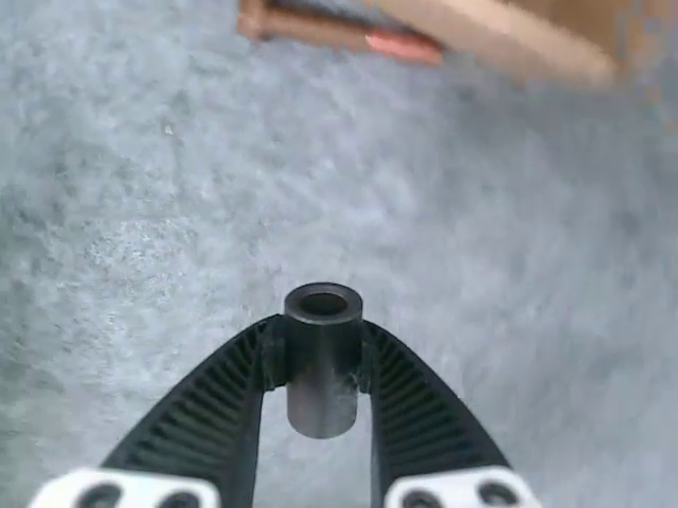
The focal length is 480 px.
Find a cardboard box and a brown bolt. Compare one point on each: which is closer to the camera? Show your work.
Cardboard box: pixel (564, 34), depth ≈ 11.8 cm
Brown bolt: pixel (262, 20), depth ≈ 16.4 cm
Depths: 11.8 < 16.4
Answer: cardboard box
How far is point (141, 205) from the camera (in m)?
0.20
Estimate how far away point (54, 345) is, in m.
0.23
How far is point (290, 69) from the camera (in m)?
0.18
